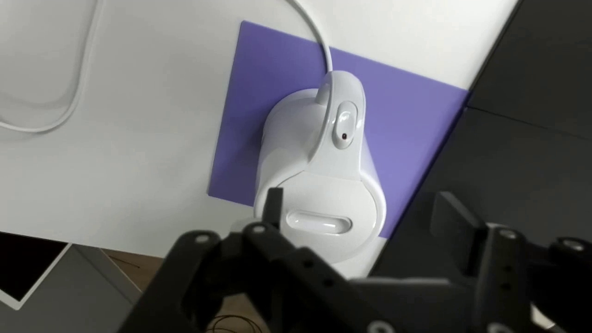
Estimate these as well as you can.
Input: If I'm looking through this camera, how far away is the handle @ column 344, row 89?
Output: I'd say 11.3 inches.
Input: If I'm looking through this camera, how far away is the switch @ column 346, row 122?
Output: I'd say 10.8 inches.
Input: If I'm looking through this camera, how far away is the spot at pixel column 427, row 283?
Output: I'd say 3.8 inches.
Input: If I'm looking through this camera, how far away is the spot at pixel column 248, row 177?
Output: I'd say 20.0 inches.
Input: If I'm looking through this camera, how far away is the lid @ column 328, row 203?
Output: I'd say 12.0 inches.
